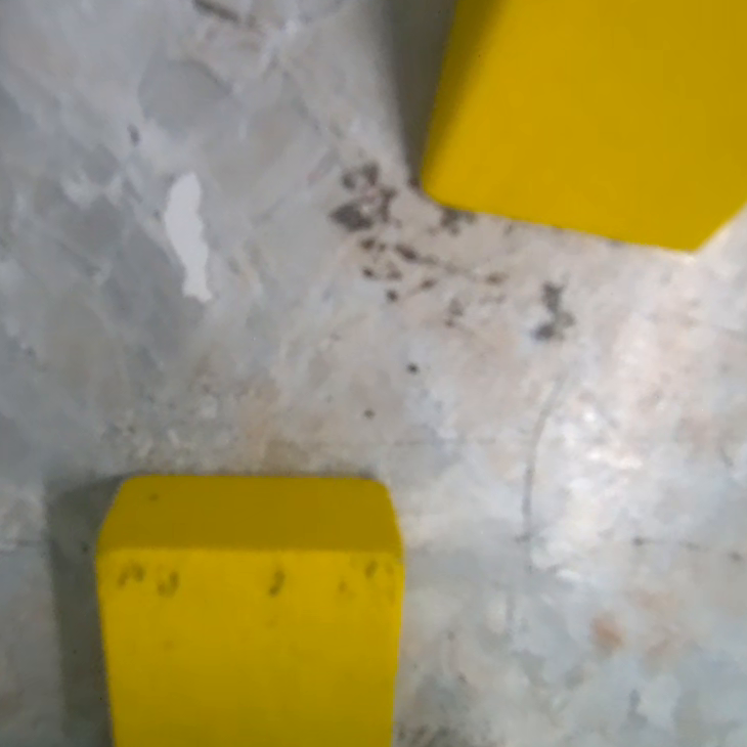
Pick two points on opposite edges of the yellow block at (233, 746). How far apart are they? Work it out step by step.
Real span ≈ 2.8 cm
Opposite edges: (116, 746), (389, 746)
Span in pixels = 389 - 116 = 273 px
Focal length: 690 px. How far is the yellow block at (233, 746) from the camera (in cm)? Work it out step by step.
Depth = focal length · real span / span in pixels = 690 · 2.8 / 273 = 7.1 cm
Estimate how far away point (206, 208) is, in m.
0.068
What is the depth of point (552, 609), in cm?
8.5
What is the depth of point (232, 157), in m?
0.067
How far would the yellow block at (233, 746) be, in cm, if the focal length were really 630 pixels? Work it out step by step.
Depth = focal length · real span / span in pixels = 630 · 2.8 / 273 = 6.5 cm
